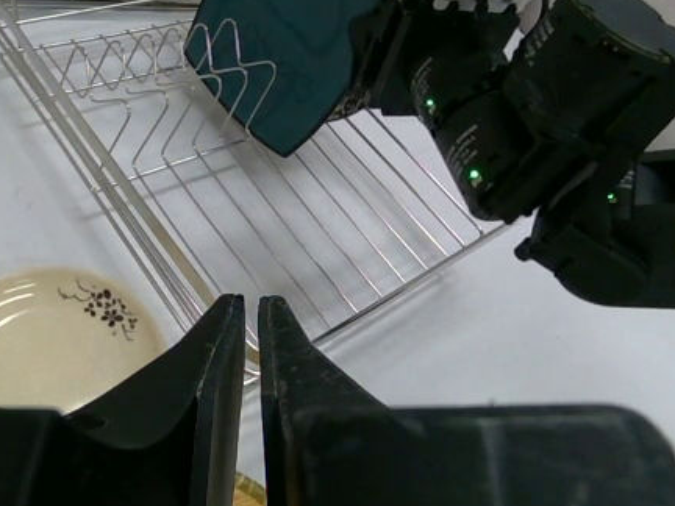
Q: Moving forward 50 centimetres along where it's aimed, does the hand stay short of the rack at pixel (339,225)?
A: nope
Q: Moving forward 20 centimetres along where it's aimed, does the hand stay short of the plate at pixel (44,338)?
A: nope
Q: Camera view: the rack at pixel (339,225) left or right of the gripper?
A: right
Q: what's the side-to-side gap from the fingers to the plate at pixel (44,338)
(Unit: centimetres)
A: 15.0 centimetres to the left
